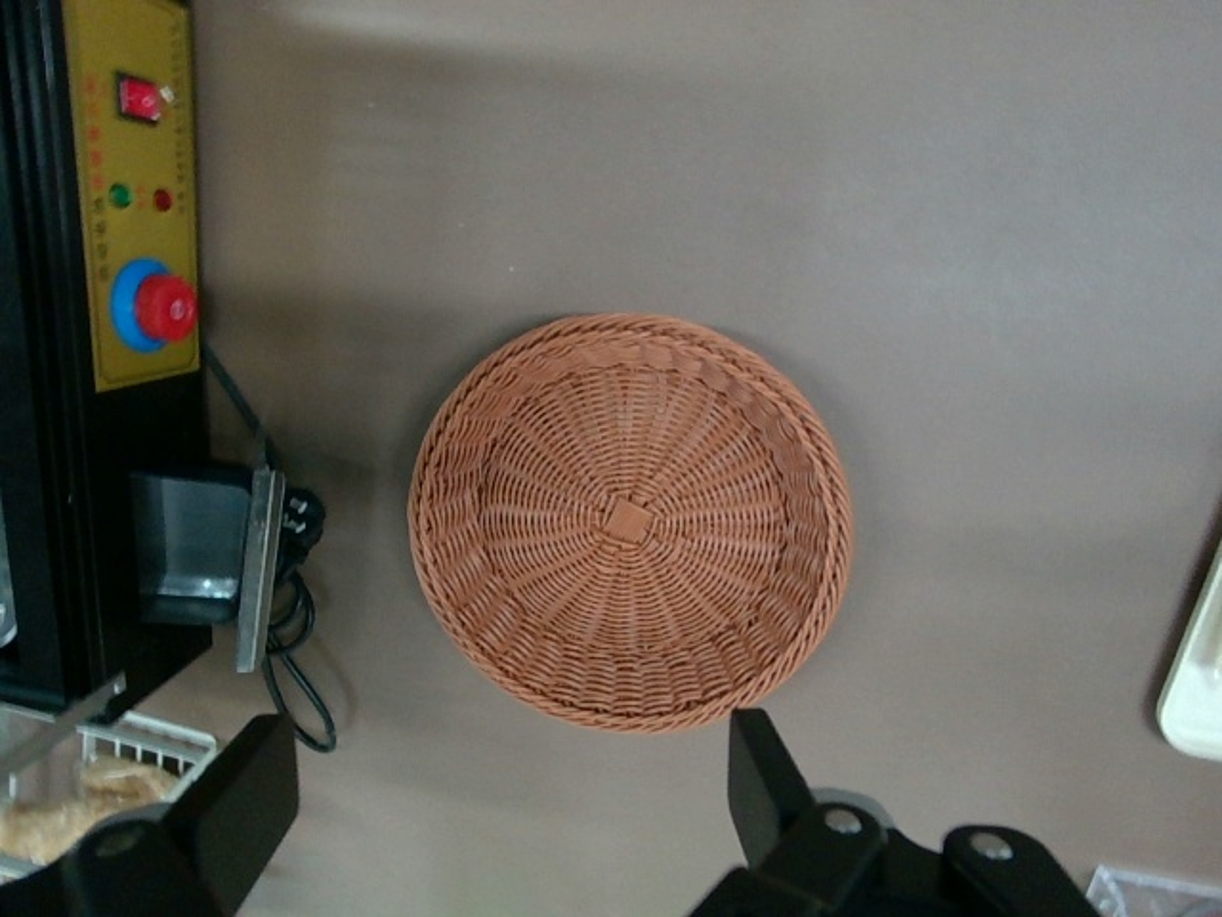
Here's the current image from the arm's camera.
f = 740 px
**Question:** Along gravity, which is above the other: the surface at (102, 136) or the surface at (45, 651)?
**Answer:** the surface at (45, 651)

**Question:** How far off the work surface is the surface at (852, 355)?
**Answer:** about 0.0 cm

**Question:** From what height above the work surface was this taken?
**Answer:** about 50.7 cm

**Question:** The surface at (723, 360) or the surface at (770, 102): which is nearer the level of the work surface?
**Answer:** the surface at (770, 102)

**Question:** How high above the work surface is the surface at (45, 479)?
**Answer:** about 13.4 cm

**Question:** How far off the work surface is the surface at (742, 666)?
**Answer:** about 3.7 cm

